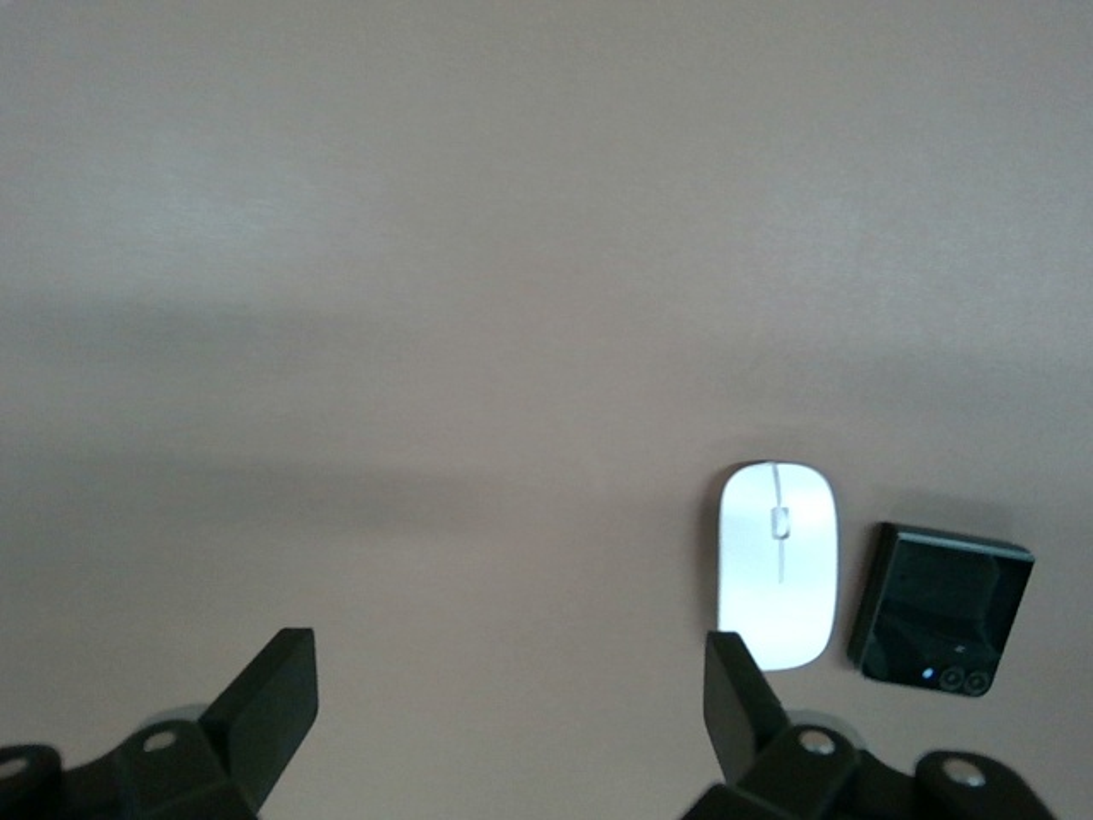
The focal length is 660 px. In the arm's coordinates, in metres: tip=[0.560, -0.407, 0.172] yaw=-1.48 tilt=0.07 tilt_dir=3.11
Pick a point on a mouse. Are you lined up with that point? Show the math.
Mouse: pixel (779, 520)
Spot straight below the gripper: (534, 485)
Offset right in the picture ≈ 0.119 m
Offset up in the picture ≈ -0.015 m
Picture right, in the arm's axes = (cos(yaw), sin(yaw)) = (cos(-1.48), sin(-1.48)) = (0.091, -0.996)
Picture up, in the arm's axes = (-sin(yaw), cos(yaw)) = (0.996, 0.091)
Move = offset right * picture right + offset up * picture up = 0.119 * (0.091, -0.996) + (-0.015) * (0.996, 0.091) = (-0.004, -0.120) m
Goal = tip + move = (0.560, -0.407) + (-0.004, -0.120) = (0.556, -0.527) m
Distance to move = sqrt((-0.004)^2 + (-0.120)^2) = 0.120 m
Lined up (within 0.02 m)? 0.120 >= 0.02, so no
